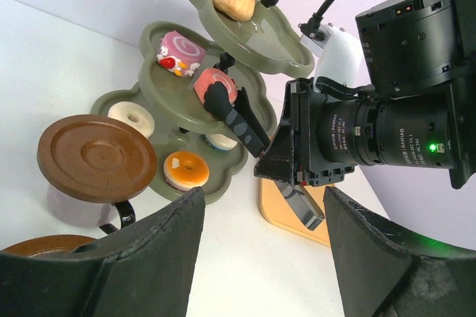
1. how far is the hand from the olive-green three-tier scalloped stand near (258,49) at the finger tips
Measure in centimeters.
approx. 22.9 cm
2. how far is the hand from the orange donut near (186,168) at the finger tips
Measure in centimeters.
approx. 30.4 cm
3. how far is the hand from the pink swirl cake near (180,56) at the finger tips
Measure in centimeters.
approx. 28.2 cm
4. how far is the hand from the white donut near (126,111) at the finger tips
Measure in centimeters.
approx. 36.3 cm
